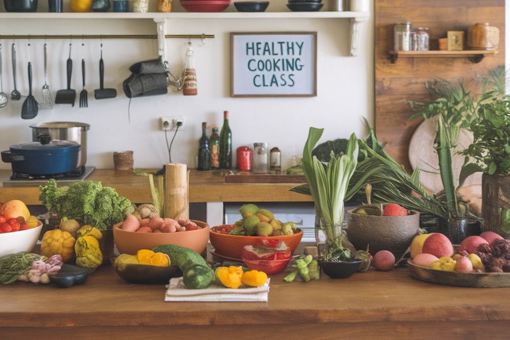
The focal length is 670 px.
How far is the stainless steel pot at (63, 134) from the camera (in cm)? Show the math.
Edges: (29, 126), (90, 126)
True size: about 34.7 cm
Size in pixels = 90 - 29 = 61 px
Distance = focal length * true size / size in pixels = 670 * 34.7 / 61 = 381.1 cm
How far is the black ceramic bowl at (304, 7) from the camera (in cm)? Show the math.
Edges: (286, 5), (323, 5)
True size: about 20.9 cm
Size in pixels = 323 - 286 = 37 px
Distance = focal length * true size / size in pixels = 670 * 20.9 / 37 = 378.5 cm
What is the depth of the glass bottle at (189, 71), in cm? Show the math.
Edges: (188, 41), (191, 95)
True size: about 31.9 cm
Size in pixels = sqrt((191 - 188)^2 + (95 - 41)^2) = 54 px
Distance = focal length * true size / size in pixels = 670 * 31.9 / 54 = 395.8 cm
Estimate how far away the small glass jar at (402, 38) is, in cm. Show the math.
Edges: (403, 22), (402, 51)
True size: about 16.7 cm
Size in pixels = sqrt((403 - 402)^2 + (51 - 22)^2) = 29 px
Distance = focal length * true size / size in pixels = 670 * 16.7 / 29 = 385.8 cm
